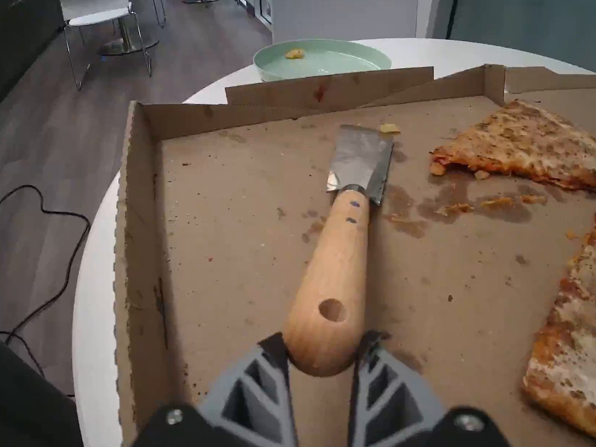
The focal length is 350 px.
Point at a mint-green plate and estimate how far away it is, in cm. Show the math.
Pixel: (326, 54)
Edge pixels: (254, 63), (378, 50)
Span in the image = sqrt((378 - 254)**2 + (63 - 50)**2) = 125 px
True span ~ 17.9 cm
Depth = focal length * true span / span in the image = 350 * 17.9 / 125 = 50.1 cm
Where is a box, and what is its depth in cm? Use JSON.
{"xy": [223, 199], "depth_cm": 27.2}
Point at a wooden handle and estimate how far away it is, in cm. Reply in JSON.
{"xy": [323, 330], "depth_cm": 10.3}
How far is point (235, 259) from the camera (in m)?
0.23
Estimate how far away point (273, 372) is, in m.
0.09
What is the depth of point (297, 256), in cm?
23.2
